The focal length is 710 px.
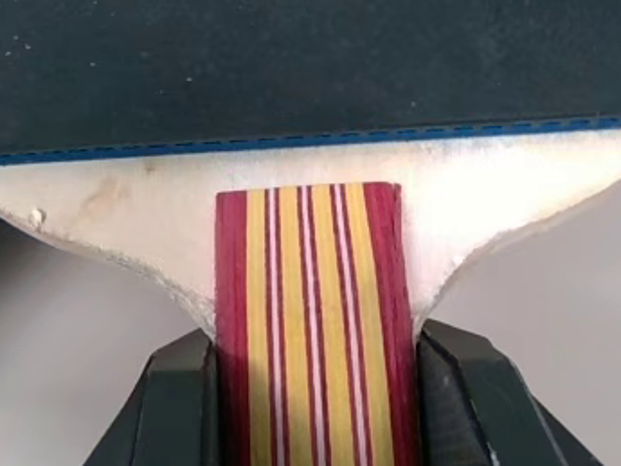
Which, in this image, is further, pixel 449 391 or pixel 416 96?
pixel 416 96

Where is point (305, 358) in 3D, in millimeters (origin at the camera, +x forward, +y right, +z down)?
(82, -1, 15)

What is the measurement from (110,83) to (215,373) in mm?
47

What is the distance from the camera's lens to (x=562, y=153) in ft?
0.345

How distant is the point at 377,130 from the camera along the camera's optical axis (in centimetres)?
10.4

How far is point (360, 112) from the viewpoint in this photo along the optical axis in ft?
0.342

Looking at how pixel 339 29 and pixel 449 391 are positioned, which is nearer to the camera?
pixel 449 391

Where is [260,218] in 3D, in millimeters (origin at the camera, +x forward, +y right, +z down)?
(93, -7, -2)

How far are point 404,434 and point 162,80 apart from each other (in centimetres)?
6.1

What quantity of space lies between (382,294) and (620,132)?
0.045 meters

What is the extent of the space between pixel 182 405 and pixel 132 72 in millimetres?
55

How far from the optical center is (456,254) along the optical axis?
0.099m

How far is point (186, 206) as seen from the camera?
0.327ft

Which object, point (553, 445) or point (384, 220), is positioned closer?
point (553, 445)

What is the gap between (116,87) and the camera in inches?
4.09

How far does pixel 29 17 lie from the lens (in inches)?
4.16

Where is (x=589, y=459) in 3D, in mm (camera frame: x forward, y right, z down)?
(68, 26, 21)

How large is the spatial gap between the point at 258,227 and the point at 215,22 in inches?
1.36

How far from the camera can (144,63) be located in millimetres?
105

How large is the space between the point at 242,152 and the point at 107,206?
0.068ft

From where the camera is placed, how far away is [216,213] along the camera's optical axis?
0.097m
